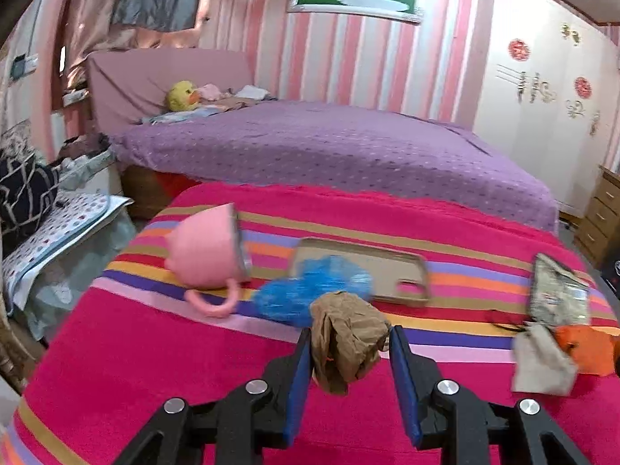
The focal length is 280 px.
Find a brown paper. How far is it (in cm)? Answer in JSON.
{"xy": [349, 333], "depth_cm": 11.0}
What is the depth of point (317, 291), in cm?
20.8
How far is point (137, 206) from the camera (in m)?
1.07
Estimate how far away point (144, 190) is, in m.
1.02
